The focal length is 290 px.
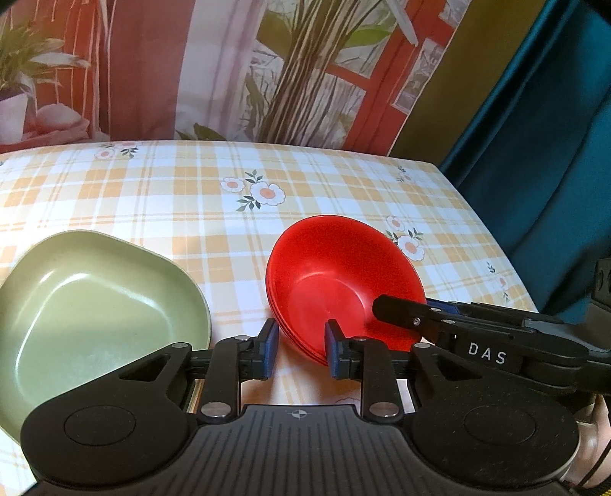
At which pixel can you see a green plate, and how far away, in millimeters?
(88, 313), 153 millimeters

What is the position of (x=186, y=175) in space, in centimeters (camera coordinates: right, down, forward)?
(-11.9, -8.3, 28.4)

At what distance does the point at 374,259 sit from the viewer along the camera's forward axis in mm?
220

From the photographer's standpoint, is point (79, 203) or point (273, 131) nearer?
point (79, 203)

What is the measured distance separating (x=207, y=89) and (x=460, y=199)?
46.8 cm

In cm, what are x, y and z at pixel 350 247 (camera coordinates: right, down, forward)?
(4.3, -0.4, 22.2)

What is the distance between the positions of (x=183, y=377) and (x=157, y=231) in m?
0.18

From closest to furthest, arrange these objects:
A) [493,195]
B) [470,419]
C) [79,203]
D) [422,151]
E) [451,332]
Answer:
1. [470,419]
2. [451,332]
3. [79,203]
4. [493,195]
5. [422,151]

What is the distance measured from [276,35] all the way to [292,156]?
0.18 m

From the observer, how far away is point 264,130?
429 millimetres

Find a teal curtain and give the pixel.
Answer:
(542, 133)

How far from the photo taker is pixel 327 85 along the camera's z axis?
377 mm

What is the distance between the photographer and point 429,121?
489 mm

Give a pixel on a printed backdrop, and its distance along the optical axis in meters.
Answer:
(229, 68), 0.329 meters

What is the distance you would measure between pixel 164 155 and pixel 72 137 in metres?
0.22

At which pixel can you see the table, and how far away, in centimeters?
[183, 198], 26.2 centimeters

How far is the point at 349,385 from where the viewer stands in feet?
0.64

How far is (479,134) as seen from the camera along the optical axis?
52.9cm

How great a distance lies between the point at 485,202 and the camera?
1.523 ft

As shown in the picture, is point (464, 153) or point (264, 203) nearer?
point (264, 203)

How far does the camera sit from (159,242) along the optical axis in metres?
0.22
